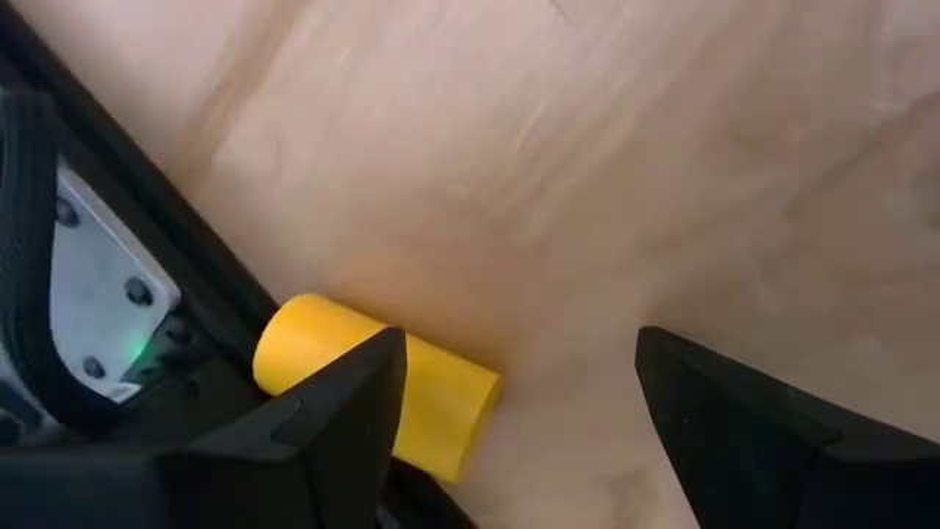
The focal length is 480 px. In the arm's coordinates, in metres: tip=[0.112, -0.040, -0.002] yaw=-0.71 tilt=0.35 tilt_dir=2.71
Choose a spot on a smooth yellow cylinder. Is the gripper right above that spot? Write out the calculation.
Smooth yellow cylinder: at (442, 401)
Spot straight below the gripper: (535, 316)
Gap right in the image ≈ -0.017 m
Gap up in the image ≈ -0.015 m
Image right, in the arm's axes = (cos(yaw), sin(yaw)) = (cos(-0.71), sin(-0.71)) = (0.758, -0.652)
Image up, in the arm's axes = (-sin(yaw), cos(yaw)) = (0.652, 0.758)
Move = gap right × image right + gap up × image up = -0.017 × (0.758, -0.652) + (-0.015) × (0.652, 0.758) = (-0.023, 0.000) m
New position = tip + move = (0.112, -0.040) + (-0.023, 0.000) = (0.089, -0.040) m
Length of the move = √((-0.023)² + 0.000²) = 0.023 m
Lined up (within 0.02 m)? 0.023 ≥ 0.02, so no
